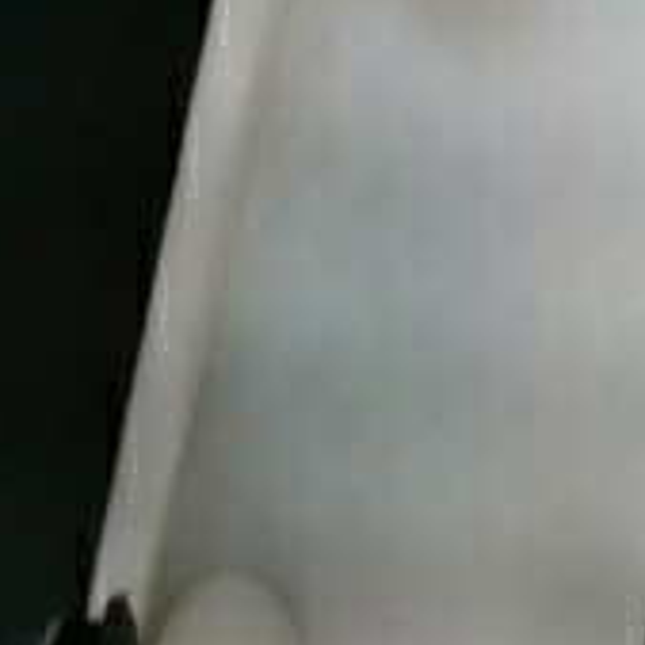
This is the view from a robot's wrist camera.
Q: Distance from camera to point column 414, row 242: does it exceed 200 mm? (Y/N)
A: N
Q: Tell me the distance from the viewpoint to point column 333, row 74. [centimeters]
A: Approx. 10.5 cm
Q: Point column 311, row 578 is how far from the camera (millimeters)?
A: Approx. 123 mm
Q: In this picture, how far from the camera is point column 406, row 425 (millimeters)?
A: Approx. 116 mm
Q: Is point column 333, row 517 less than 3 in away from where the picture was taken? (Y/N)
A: N
